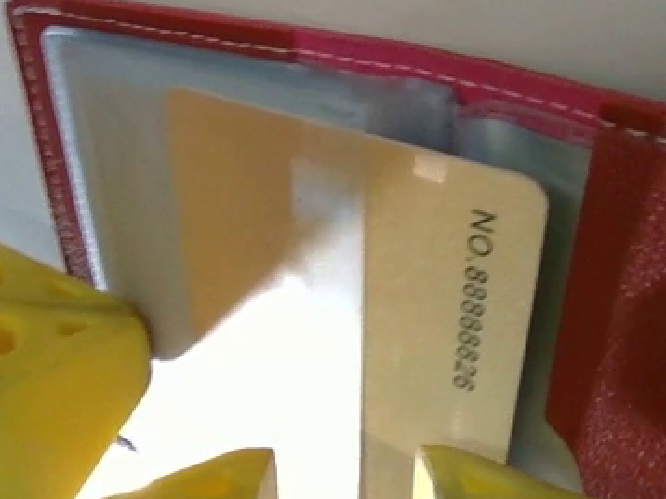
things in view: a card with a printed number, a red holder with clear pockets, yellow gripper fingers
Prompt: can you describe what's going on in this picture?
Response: a gold or tan card with a number printed on it sits at a clear plastic pocket of a red holder with stitched edges. yellow gripper fingers come in from the left and bottom of the view. a very bright patch of light washes out part of the card.

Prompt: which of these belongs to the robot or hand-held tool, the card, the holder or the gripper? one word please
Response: gripper

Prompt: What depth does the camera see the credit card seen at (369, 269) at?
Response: Its depth is about 9.1cm.

